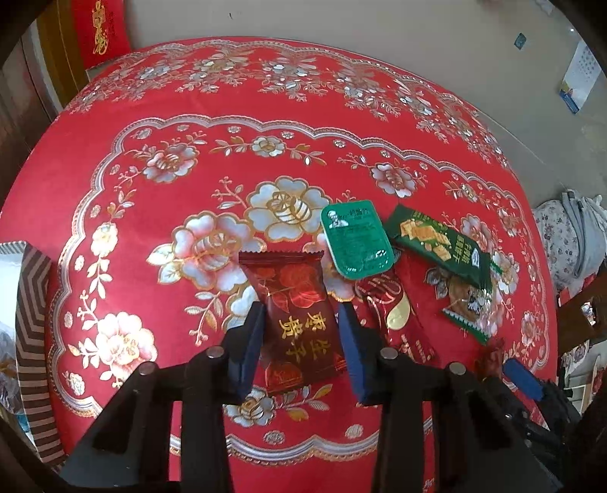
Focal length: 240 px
Operator: Could you estimate how far pixel [140, 234] is from the camera? In mm, please. Return JSON.
Robot: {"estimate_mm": 137}
Operator: Where along the depth axis is pixel [461, 254], counting from the camera? In mm, please. Return JSON.
Robot: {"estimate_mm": 149}
Operator: Depth estimate for pixel [479, 288], please. In mm, please. Return JSON.
Robot: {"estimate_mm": 132}
